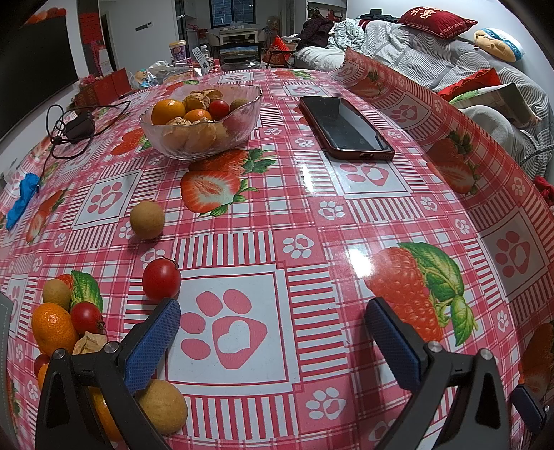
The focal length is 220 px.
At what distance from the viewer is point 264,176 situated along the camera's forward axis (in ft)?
0.583

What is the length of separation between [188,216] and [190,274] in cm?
4.8

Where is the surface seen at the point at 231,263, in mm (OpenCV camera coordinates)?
(-27, 23, 127)

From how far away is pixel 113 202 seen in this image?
0.163 meters

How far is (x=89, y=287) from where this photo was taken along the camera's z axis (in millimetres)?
110

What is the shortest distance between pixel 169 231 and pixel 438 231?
8.18 inches

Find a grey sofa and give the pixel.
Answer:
[420, 61]

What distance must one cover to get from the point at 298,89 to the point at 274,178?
0.269m

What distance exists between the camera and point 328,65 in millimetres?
1326

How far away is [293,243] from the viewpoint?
5.39 inches

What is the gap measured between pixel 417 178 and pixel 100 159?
383mm

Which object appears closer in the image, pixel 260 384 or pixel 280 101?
pixel 260 384

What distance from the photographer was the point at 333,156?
198 mm

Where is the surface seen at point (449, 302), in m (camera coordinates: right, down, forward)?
(0.117, 0.050, 0.107)

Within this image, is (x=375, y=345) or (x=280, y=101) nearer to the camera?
(x=375, y=345)

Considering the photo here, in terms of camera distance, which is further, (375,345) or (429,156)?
(429,156)

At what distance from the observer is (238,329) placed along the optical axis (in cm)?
10.2

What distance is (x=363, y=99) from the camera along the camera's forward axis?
31.7 cm

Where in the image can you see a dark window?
(231, 10)
